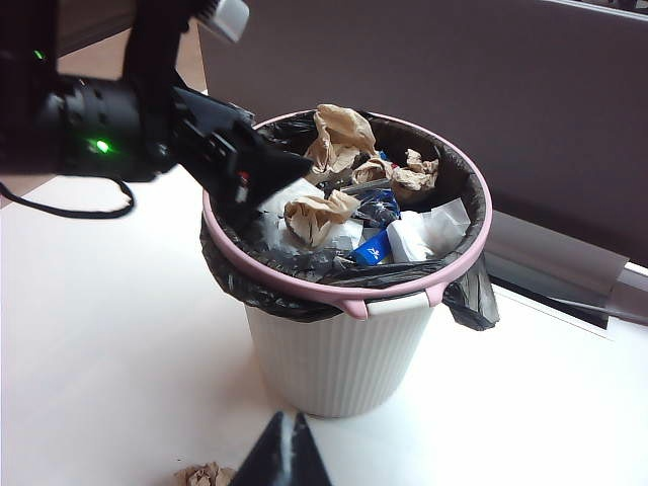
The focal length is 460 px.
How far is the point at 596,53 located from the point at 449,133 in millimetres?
215

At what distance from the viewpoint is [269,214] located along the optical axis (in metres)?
0.416

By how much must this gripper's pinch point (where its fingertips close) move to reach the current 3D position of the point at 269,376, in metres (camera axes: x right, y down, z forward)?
(-0.059, 0.114, 0.423)

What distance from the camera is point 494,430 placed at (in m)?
0.518

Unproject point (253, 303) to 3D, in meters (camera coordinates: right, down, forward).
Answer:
(-0.054, 0.044, 0.328)

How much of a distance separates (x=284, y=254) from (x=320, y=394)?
181mm

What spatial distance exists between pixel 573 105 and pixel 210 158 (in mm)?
521

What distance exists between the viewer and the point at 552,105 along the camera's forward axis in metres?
0.604

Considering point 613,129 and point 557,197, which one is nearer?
point 613,129

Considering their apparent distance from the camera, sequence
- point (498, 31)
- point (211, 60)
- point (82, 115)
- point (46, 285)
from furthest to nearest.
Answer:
point (211, 60), point (46, 285), point (498, 31), point (82, 115)

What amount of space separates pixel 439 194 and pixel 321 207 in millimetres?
135

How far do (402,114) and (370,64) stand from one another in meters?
0.091

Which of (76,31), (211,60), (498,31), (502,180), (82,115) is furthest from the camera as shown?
(76,31)

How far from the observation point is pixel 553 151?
2.100ft

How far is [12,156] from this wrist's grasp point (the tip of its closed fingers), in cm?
21.1

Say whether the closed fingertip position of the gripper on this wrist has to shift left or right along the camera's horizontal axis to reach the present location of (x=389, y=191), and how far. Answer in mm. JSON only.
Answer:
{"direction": "right", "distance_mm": 61}

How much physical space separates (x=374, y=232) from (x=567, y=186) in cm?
40.8

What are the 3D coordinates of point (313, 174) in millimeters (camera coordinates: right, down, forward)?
(-16, -64, 443)

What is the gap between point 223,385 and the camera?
54.1 centimetres

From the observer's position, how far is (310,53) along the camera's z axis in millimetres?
735

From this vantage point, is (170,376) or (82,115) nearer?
(82,115)

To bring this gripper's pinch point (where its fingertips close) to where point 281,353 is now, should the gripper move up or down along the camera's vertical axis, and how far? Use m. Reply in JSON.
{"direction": "down", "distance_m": 0.069}

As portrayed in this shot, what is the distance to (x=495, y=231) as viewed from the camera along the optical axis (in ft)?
2.417

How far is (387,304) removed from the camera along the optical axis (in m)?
0.321

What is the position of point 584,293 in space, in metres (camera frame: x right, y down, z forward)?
(0.371, 0.075, 0.674)

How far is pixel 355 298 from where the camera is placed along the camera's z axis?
1.049 feet

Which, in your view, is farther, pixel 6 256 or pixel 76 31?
pixel 76 31
